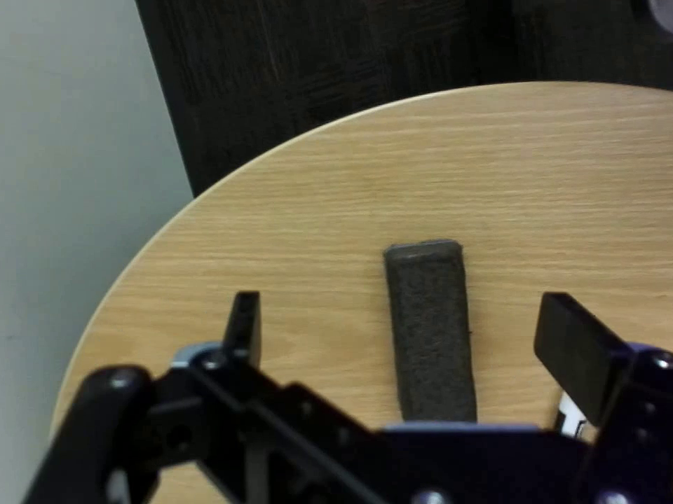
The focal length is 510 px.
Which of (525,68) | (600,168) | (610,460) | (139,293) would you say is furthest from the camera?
(525,68)

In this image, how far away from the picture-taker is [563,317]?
148 mm

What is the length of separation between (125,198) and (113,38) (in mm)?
288

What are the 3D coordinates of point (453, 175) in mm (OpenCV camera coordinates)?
(76, -50, 344)

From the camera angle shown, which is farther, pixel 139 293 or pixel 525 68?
pixel 525 68

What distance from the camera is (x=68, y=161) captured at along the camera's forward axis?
0.625 m

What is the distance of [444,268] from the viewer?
33.5cm

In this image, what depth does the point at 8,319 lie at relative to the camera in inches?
18.67

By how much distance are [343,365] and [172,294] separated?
138mm

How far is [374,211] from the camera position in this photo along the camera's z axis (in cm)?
35.4

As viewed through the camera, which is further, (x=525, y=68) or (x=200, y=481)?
(x=525, y=68)

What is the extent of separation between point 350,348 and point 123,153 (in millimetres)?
569

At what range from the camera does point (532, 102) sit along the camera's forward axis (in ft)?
1.081

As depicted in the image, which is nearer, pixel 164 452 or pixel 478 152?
pixel 164 452

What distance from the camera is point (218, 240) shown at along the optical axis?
1.198 ft

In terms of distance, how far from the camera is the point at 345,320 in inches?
14.70

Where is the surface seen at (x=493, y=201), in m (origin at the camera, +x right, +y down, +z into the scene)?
(0.102, -0.033, 0.346)

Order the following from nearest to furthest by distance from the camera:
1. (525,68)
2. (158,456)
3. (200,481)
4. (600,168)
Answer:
(158,456)
(600,168)
(200,481)
(525,68)

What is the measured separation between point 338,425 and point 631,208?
0.319 metres

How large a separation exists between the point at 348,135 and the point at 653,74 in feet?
2.798

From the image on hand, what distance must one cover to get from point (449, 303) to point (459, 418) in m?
0.082

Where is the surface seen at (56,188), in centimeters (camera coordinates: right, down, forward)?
(-33.3, -7.6, 59.0)

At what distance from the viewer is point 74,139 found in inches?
25.61
